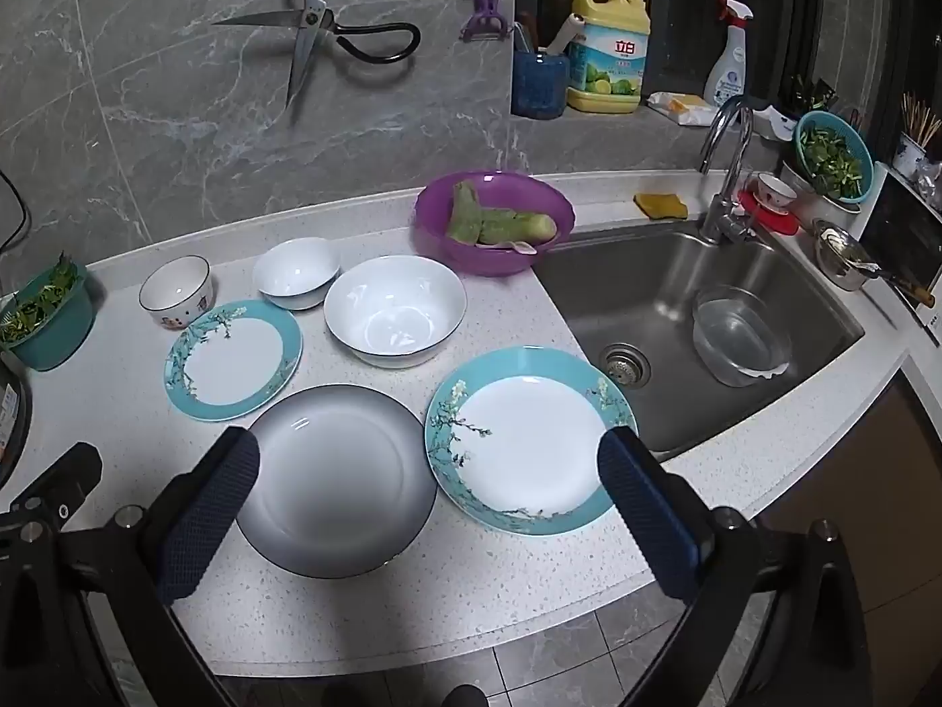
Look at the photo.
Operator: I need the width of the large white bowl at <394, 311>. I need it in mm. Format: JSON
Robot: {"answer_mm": 143}
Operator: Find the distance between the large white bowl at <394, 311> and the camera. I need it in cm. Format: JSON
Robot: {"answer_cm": 53.1}
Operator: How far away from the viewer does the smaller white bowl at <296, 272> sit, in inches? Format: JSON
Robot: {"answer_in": 22.1}
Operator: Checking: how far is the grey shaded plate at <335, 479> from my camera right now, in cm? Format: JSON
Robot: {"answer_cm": 36.9}
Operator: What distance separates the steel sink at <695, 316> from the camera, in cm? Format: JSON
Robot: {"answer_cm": 72.8}
